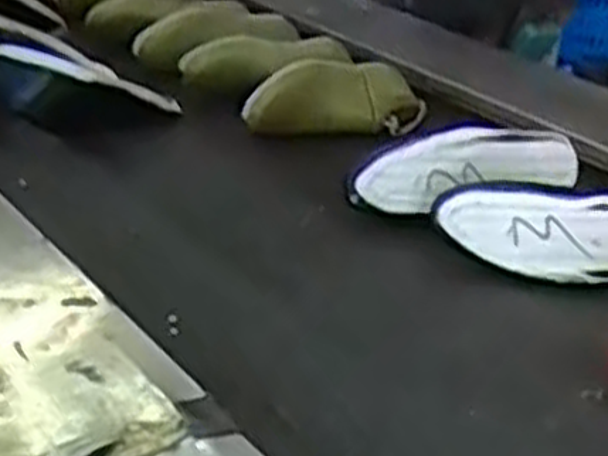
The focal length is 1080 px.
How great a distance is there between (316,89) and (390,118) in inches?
4.42

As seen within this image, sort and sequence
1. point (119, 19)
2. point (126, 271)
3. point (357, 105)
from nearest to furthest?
point (126, 271), point (357, 105), point (119, 19)

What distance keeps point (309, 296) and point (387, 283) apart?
0.082 metres

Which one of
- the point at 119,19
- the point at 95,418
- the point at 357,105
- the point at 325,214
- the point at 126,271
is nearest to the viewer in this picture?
the point at 95,418

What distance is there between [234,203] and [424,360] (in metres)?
0.344

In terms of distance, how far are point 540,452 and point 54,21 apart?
0.982 m

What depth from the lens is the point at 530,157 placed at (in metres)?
1.115

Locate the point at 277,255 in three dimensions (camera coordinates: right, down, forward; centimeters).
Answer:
(-2.6, 2.7, 107.7)

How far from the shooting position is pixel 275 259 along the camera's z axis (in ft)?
3.527

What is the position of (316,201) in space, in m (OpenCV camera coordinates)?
(0.014, -0.028, 1.158)

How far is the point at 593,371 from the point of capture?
2.867 ft

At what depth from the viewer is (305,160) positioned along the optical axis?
123.4 cm

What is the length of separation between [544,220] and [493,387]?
9.08 inches

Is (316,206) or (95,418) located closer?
(95,418)

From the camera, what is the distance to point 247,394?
78.3cm

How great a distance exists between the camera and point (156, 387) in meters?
0.739

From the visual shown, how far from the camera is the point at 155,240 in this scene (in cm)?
107.9

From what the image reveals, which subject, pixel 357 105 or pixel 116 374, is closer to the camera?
pixel 116 374

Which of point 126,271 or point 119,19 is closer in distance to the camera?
point 126,271

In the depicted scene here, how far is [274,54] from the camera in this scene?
1.381 meters

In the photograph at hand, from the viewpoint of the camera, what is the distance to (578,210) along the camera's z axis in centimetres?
103.0

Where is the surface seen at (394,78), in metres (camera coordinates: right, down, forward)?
(0.119, -0.196, 1.418)
